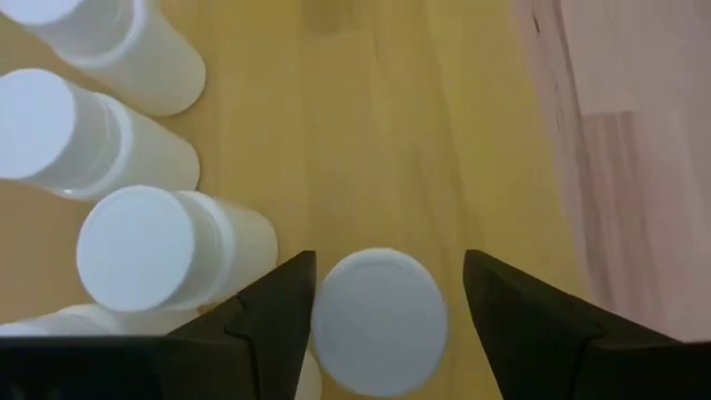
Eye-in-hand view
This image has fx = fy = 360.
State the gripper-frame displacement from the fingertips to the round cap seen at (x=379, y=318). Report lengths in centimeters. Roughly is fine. Left: 1 cm, then down: 1 cm, then back: 2 cm
